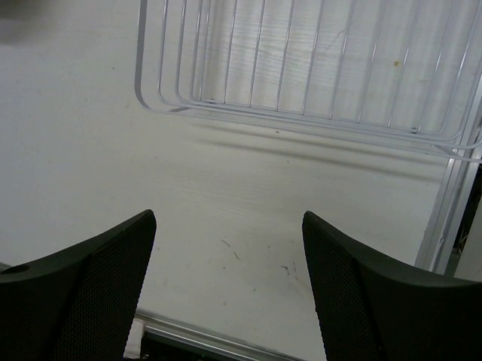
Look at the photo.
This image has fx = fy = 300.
Q1. Is the rack near (384, 73) positioned less than 0.2 m from the arm's fingertips?
a. No b. Yes
A1. a. No

